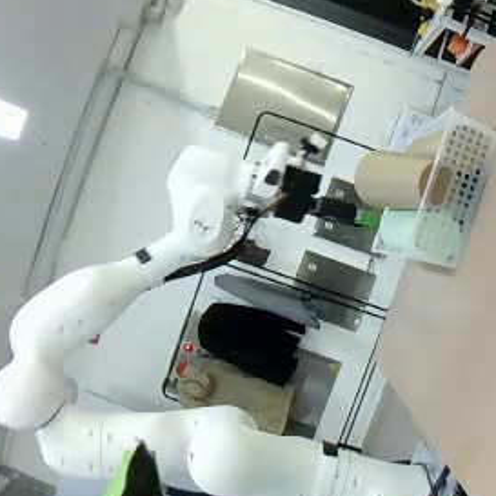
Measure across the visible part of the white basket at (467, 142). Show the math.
Physical size ≈ 19.0 cm
Edge pixels: (414, 258), (467, 119)
Size in pixels = √((467 − 414)² + (258 − 119)²) = 149 px
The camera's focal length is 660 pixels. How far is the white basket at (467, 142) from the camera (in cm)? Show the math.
Distance from the camera = focal length × physical size ÷ size in pixels = 660 × 19.0 ÷ 149 = 84.2 cm
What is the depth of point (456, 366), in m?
0.714
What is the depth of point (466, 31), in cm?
299.4
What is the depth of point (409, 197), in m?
0.873
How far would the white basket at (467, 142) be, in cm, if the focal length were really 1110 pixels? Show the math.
Distance from the camera = focal length × physical size ÷ size in pixels = 1110 × 19.0 ÷ 149 = 141.5 cm
